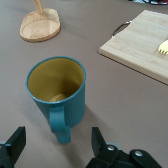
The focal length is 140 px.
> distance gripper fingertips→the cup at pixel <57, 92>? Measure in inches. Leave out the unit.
5
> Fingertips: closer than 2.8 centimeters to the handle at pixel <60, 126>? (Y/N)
Y
